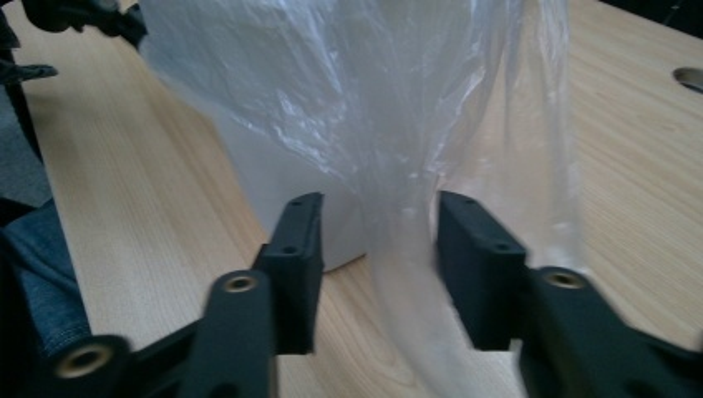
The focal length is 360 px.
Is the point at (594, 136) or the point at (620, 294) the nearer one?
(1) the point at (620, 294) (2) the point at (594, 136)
1
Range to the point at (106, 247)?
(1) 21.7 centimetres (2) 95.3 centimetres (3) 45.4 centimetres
1
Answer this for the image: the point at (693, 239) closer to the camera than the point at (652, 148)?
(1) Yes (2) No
1
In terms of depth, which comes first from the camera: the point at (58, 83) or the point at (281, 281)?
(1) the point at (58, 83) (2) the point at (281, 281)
2
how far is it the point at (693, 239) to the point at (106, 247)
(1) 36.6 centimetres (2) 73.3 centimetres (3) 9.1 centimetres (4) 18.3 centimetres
1
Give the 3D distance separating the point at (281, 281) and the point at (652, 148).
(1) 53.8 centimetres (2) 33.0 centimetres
2
